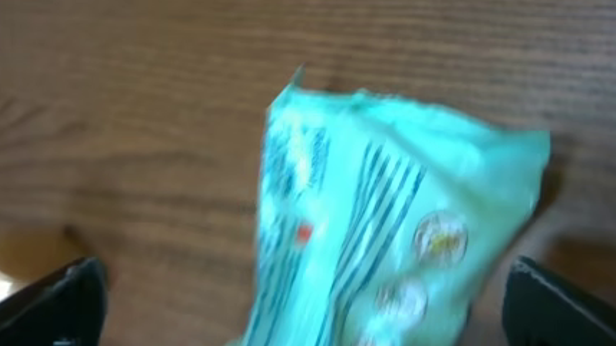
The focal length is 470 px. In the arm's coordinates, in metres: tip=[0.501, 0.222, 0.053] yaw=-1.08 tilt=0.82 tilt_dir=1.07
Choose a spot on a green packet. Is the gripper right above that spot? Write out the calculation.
Green packet: pixel (399, 190)
Going straight down, the gripper lands at: (360, 269)
Gap right in the image ≈ 0.011 m
Gap up in the image ≈ 0.020 m
Image right, in the arm's axes = (cos(yaw), sin(yaw)) = (cos(-1.08), sin(-1.08)) = (0.471, -0.882)
Image up, in the arm's axes = (-sin(yaw), cos(yaw)) = (0.882, 0.471)
Move = gap right * image right + gap up * image up = 0.011 * (0.471, -0.882) + 0.020 * (0.882, 0.471) = (0.023, 0.000) m
Target = tip + move = (0.501, 0.222) + (0.023, 0.000) = (0.524, 0.222) m
Distance to move = sqrt(0.023^2 + 0.000^2) = 0.023 m
Lined up (within 0.02 m)? 0.023 >= 0.02, so no
